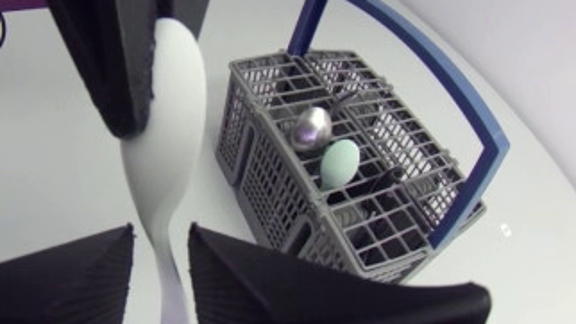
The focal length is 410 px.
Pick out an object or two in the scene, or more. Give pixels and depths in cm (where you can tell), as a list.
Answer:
- pale green utensil [340,162]: 26.2 cm
- white spoon [169,131]: 7.5 cm
- silver spoon [313,122]: 28.6 cm
- blue handle [433,77]

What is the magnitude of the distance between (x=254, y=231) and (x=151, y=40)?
1.029 ft

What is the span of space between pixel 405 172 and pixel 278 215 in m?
0.11

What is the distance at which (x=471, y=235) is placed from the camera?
461mm

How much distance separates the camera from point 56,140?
38.3 centimetres

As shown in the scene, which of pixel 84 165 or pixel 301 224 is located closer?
pixel 301 224

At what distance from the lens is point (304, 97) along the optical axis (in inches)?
13.67

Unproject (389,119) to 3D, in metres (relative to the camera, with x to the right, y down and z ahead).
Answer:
(0.092, -0.036, 0.357)

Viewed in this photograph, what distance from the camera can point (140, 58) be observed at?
6.7 cm

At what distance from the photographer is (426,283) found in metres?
0.40

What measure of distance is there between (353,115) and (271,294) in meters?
0.29

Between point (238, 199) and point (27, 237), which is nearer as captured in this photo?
point (27, 237)

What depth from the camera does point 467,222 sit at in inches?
11.69

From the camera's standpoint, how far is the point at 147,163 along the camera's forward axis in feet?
0.25

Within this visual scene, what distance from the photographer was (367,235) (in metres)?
0.27

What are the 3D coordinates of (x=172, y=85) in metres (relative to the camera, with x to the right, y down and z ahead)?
(-0.021, -0.014, 0.072)

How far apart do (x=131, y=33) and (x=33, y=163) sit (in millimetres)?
370
